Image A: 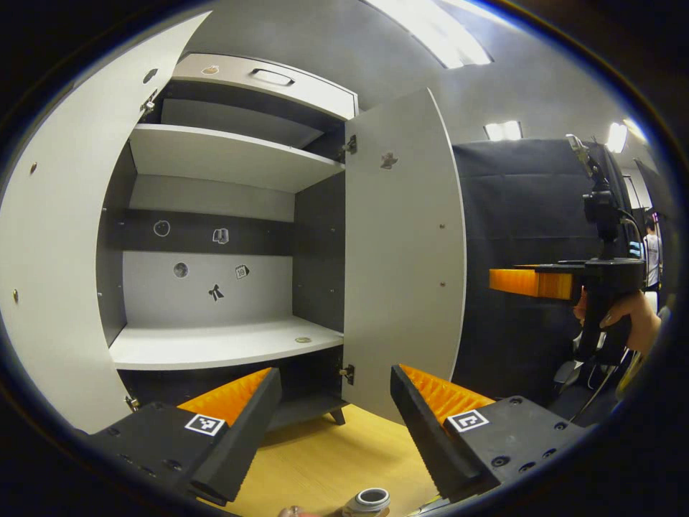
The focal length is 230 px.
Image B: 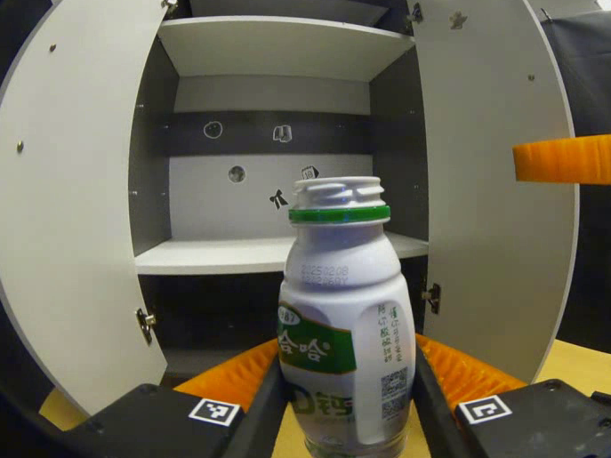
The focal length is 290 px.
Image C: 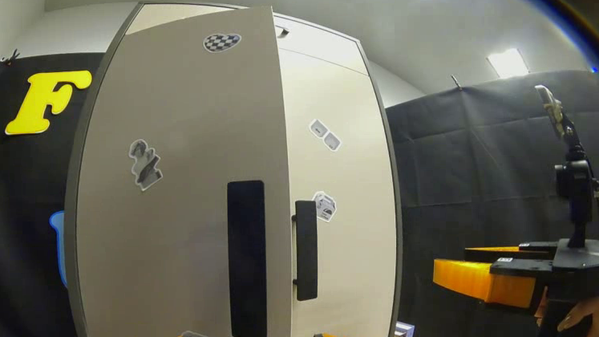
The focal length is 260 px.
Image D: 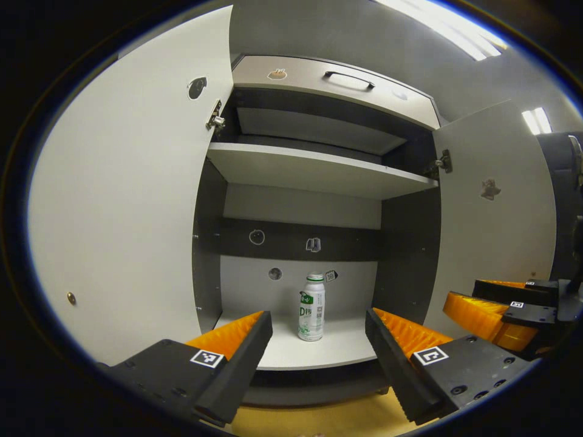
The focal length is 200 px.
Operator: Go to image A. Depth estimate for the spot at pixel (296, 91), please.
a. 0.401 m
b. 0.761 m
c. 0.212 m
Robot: a
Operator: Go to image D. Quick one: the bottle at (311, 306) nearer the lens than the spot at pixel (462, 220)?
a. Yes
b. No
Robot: b
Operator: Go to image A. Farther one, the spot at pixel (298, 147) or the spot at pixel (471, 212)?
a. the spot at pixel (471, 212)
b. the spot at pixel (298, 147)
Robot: a
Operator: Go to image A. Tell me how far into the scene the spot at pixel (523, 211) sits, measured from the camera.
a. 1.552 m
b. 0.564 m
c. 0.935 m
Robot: c
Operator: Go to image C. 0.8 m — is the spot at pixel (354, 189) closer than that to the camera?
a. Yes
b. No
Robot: a
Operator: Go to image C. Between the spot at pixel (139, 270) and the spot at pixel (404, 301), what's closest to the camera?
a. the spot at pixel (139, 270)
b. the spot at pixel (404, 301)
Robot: a
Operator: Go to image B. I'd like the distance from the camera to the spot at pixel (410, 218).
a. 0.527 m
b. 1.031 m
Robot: a
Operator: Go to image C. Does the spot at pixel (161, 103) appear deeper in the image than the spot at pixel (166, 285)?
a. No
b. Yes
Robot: b
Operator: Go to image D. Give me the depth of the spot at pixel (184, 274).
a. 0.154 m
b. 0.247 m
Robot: b
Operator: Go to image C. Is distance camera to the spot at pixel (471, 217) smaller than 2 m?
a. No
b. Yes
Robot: b
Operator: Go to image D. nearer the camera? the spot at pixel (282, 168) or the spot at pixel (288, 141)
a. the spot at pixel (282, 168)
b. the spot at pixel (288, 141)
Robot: a
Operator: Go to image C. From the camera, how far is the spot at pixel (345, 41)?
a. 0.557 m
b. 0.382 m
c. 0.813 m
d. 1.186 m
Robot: a
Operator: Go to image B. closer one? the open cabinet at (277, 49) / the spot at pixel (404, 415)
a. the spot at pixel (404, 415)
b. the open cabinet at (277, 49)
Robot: a
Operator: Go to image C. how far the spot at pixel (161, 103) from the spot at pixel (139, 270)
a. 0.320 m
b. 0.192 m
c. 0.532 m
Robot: b
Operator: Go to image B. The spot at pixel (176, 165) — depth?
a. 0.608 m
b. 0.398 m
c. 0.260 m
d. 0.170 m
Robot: a
